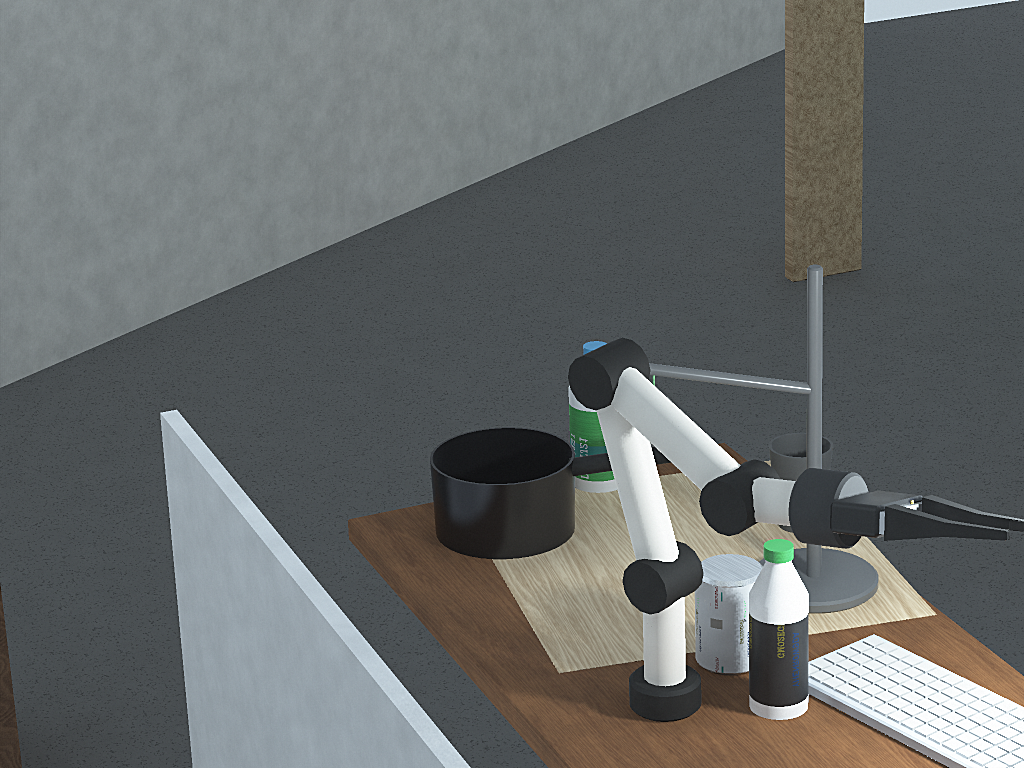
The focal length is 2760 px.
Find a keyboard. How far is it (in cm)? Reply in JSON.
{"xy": [920, 704], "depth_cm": 280.6}
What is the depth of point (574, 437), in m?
3.348
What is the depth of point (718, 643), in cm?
289.7
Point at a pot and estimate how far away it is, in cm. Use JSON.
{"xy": [513, 506], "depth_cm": 316.9}
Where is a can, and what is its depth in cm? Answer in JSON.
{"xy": [724, 613], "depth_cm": 288.1}
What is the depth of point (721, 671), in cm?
290.8
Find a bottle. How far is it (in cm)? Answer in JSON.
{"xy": [778, 636], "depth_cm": 278.6}
